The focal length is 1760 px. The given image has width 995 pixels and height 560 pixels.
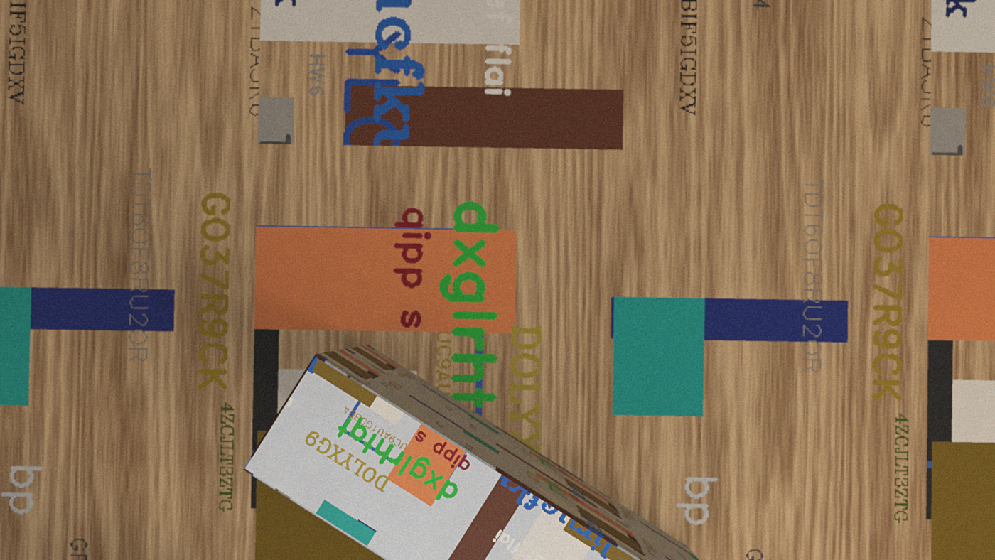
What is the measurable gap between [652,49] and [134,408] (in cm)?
33.2

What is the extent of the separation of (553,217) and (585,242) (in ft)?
0.07

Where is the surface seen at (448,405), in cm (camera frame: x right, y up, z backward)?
(-2.3, -6.0, -84.1)

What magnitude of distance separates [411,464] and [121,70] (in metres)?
0.37

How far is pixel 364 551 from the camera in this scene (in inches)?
36.25

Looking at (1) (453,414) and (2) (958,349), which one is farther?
(2) (958,349)

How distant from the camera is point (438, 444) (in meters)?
0.65

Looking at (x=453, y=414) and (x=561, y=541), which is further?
(x=453, y=414)

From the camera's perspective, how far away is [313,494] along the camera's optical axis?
65.0 centimetres

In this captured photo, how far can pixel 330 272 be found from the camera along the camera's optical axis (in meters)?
0.92

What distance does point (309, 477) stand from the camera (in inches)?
25.60

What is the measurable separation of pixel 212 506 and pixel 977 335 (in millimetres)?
412

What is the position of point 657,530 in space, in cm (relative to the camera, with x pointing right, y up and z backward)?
(8.1, -12.7, -89.1)

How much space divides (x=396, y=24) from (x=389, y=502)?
0.35m

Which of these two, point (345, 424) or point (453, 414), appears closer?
point (345, 424)

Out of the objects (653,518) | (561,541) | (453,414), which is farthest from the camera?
(653,518)

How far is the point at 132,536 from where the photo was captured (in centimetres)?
92.1

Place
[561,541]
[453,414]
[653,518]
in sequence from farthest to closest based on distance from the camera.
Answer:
[653,518] → [453,414] → [561,541]

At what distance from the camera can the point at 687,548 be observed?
0.90m

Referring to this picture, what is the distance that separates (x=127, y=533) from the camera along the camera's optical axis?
921 mm

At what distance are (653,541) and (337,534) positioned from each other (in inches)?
7.88

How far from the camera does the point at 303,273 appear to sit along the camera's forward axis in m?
0.92

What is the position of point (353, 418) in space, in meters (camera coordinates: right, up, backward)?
(-0.053, -0.051, -0.651)
